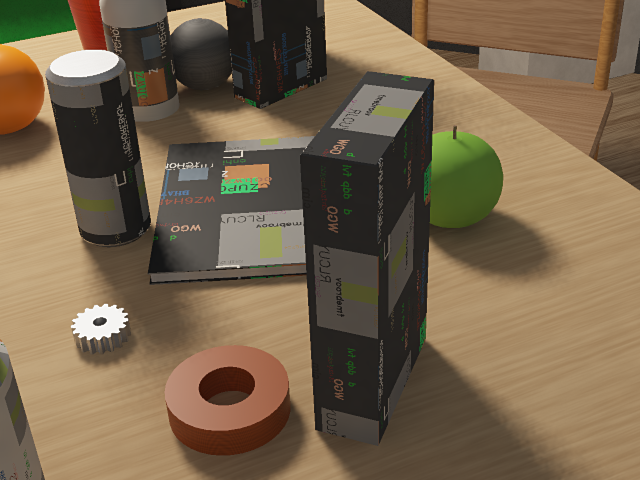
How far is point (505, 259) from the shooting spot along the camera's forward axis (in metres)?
0.657

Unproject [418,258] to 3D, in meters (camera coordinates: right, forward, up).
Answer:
(0.055, 0.529, -0.010)

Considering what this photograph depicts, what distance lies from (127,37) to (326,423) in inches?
17.02

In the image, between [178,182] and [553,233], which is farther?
[178,182]

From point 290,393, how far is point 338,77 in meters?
0.442

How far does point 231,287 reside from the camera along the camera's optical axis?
64.2cm

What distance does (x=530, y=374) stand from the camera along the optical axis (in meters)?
0.560

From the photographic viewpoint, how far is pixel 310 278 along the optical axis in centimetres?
46.8

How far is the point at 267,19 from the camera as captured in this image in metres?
0.829

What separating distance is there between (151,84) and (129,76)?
0.066 ft

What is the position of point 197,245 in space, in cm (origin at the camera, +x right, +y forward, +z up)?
(-8.7, 66.8, -0.4)

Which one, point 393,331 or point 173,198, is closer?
point 393,331

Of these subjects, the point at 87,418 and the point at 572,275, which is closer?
the point at 87,418

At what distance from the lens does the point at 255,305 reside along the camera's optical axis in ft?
2.049

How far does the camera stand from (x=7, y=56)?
0.808 m

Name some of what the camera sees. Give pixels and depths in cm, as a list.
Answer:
- book [230, 212]: 70.2 cm
- gear [101, 329]: 59.0 cm

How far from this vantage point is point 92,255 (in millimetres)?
680

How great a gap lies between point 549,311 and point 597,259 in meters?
0.071
